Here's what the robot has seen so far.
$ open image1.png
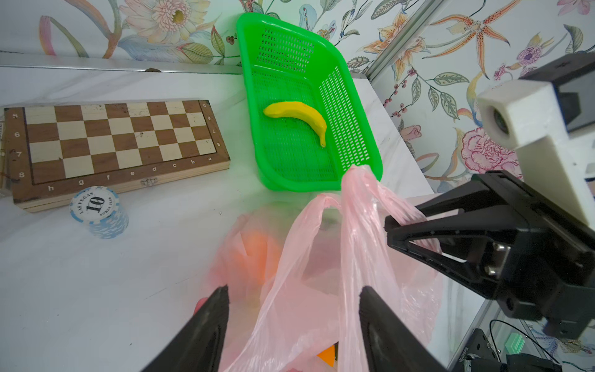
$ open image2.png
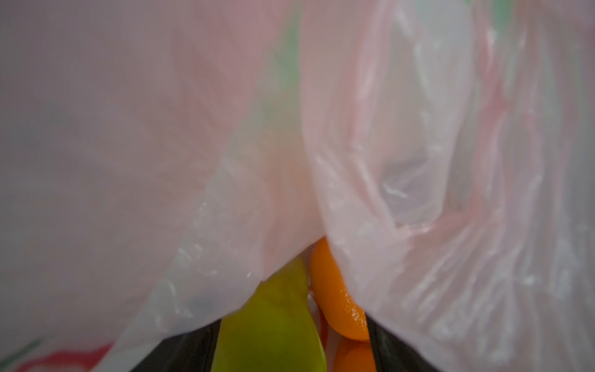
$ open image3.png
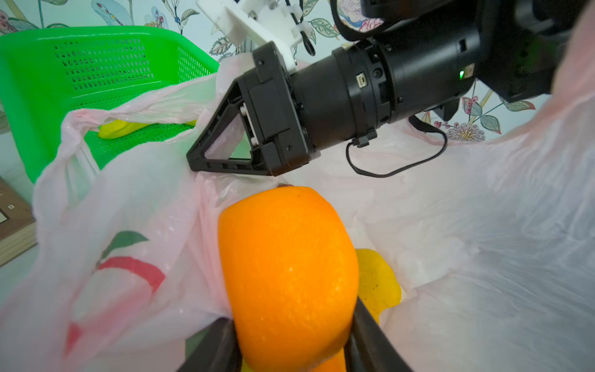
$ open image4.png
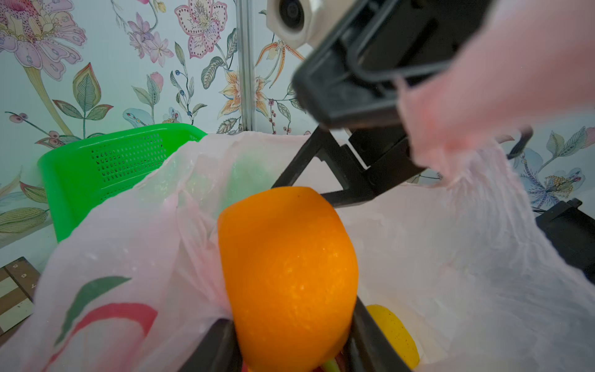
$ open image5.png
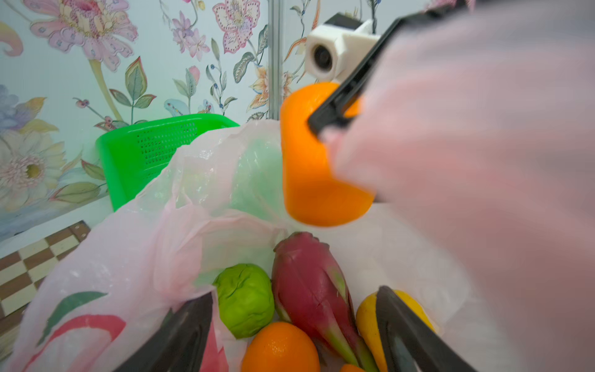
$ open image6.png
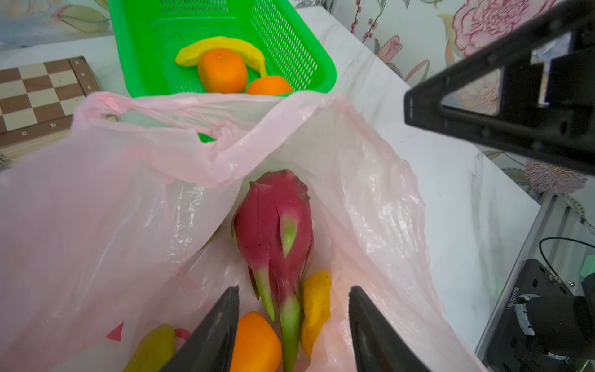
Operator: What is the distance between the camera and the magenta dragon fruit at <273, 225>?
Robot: 19.7 centimetres.
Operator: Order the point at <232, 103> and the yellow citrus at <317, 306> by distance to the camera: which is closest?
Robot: The point at <232, 103>.
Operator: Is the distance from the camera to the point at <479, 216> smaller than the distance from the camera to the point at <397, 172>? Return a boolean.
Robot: False
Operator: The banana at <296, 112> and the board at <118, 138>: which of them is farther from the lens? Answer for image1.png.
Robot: The banana.
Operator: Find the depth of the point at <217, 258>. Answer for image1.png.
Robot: 31.5 centimetres.
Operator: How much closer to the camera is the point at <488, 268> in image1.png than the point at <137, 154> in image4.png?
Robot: 32.9 centimetres.
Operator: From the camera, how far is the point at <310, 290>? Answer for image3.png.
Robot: 6.9 centimetres.
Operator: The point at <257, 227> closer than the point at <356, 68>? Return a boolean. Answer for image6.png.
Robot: True
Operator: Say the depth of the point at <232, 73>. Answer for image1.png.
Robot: 49.0 centimetres.
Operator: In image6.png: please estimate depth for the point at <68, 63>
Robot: 29.1 centimetres.
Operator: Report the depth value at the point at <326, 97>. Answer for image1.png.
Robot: 54.1 centimetres.
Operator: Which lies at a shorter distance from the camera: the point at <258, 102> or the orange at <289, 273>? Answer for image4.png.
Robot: The orange at <289, 273>.
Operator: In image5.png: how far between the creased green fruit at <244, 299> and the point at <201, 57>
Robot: 57.9 centimetres.
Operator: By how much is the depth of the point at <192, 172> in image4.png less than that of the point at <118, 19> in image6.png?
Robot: 9.0 centimetres.
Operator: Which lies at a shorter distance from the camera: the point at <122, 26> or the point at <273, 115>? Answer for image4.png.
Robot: The point at <122, 26>.
